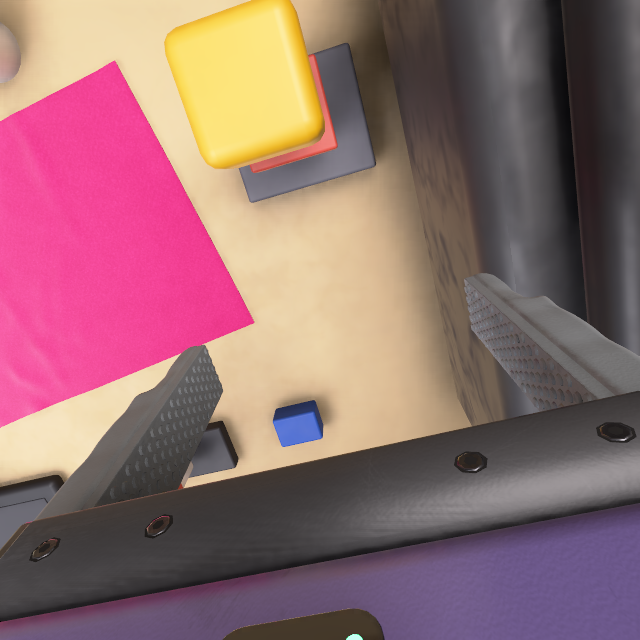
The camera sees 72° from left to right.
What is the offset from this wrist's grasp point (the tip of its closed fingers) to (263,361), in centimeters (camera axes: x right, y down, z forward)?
(-7.1, 4.0, 30.9)

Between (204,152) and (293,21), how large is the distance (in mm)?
57

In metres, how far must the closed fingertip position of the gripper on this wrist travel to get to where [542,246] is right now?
0.121

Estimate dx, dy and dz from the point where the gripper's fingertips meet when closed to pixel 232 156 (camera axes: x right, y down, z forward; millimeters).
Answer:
(-42, -72, -14)

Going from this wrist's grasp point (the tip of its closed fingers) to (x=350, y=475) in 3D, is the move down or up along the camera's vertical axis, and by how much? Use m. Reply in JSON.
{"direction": "down", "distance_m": 0.017}

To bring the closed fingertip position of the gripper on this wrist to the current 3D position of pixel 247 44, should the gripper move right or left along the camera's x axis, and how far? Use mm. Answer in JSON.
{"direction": "left", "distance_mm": 33}

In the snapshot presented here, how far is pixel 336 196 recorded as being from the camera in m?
0.429

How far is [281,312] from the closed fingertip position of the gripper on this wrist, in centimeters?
29.2

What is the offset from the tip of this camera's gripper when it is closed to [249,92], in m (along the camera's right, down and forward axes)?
(-0.034, -0.092, -0.023)

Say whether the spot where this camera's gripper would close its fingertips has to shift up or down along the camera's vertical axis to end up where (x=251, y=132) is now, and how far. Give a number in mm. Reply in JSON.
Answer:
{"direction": "up", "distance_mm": 79}

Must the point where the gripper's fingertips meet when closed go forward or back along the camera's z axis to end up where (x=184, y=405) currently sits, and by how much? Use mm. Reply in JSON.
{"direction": "back", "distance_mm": 30}

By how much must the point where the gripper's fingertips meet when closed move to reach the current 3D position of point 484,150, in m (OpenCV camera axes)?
(0.074, -0.091, 0.029)

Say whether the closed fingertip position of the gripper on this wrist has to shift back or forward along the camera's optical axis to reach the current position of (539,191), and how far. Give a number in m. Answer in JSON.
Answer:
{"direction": "forward", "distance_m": 0.027}

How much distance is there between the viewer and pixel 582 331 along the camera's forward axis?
0.364ft

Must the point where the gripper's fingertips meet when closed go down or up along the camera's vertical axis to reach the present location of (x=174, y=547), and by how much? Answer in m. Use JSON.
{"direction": "down", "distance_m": 0.027}

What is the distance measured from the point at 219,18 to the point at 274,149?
47 mm

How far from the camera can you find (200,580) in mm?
60

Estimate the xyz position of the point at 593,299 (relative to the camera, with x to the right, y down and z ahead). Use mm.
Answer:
(133, -10, 211)

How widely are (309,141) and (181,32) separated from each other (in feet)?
0.192

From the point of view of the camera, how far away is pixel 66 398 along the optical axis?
51.9 cm
